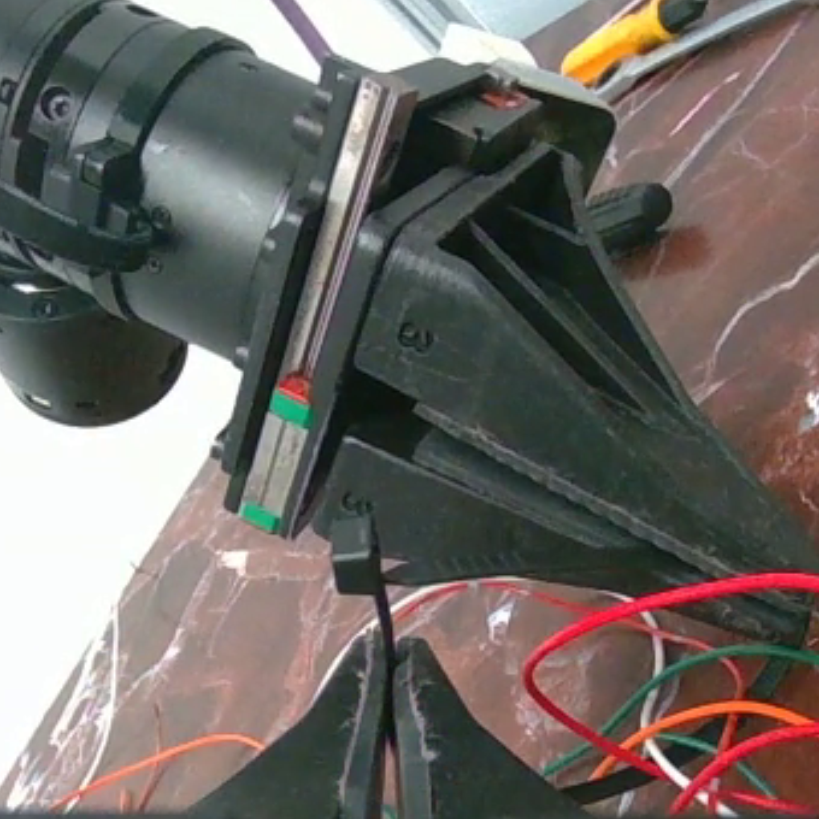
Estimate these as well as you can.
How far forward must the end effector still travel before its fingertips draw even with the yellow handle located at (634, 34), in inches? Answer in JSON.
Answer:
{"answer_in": 13.6}
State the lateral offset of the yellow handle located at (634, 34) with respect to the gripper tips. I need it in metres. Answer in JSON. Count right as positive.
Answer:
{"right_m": 0.111}
